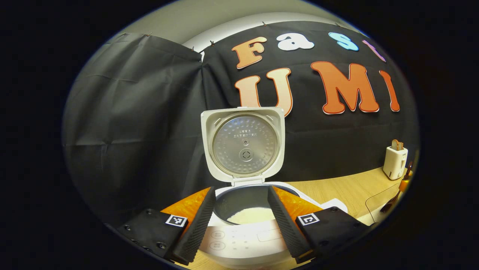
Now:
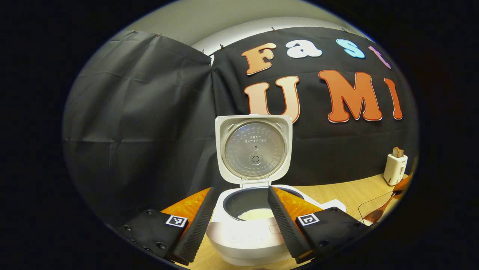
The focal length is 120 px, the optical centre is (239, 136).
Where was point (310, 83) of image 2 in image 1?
[302, 75]
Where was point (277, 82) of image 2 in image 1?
[268, 75]
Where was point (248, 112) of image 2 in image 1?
[238, 106]
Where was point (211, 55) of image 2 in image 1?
[201, 52]
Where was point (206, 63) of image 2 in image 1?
[196, 60]
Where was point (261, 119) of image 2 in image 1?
[250, 111]
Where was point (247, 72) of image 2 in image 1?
[238, 66]
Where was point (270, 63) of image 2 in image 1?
[260, 57]
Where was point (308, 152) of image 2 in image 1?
[304, 146]
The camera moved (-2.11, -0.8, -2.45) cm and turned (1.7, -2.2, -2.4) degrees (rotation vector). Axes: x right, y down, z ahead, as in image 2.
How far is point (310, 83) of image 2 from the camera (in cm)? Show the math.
Same point in image 1: (302, 75)
Lens distortion: too large to triangulate
Estimated depth ≈ 48.8 cm
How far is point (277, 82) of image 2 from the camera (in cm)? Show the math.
Same point in image 1: (268, 75)
Lens distortion: too large to triangulate
Estimated depth ≈ 60.5 cm
